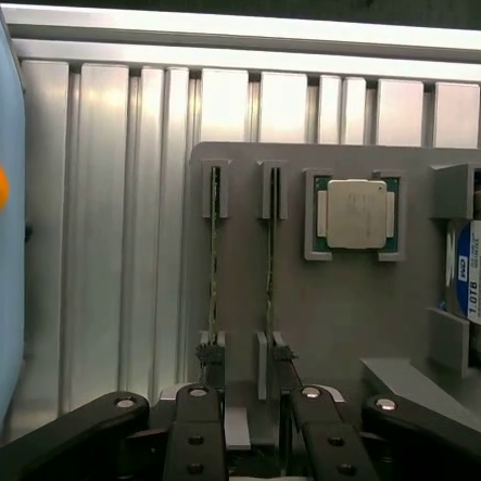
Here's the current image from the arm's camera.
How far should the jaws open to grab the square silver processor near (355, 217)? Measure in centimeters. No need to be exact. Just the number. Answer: 4
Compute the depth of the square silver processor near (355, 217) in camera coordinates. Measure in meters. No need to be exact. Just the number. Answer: 0.27
